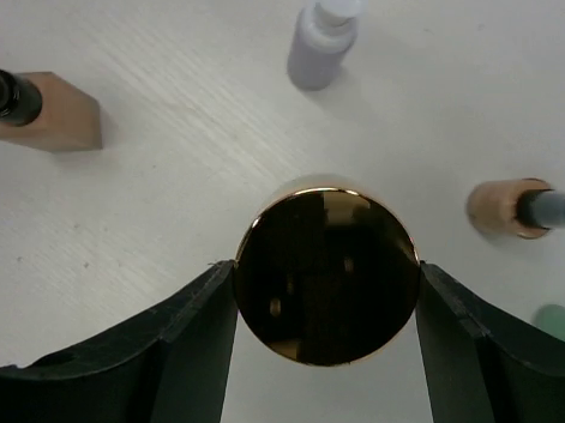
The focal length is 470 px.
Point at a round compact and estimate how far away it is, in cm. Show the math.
Position in the image: (324, 236)
Opposite edges: (261, 341), (390, 212)
Span in pixels = √((390 − 261)² + (341 − 212)²) = 182 px
True span ≈ 5.3 cm
Distance = focal length × true span / span in pixels = 470 × 5.3 / 182 = 13.7 cm
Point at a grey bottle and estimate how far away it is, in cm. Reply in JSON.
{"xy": [324, 36], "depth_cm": 21.9}
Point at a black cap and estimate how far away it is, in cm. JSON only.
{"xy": [14, 100], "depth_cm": 20.3}
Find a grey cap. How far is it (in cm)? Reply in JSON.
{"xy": [560, 209], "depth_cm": 23.4}
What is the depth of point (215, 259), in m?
0.300
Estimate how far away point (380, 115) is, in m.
0.313
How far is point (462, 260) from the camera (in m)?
0.321
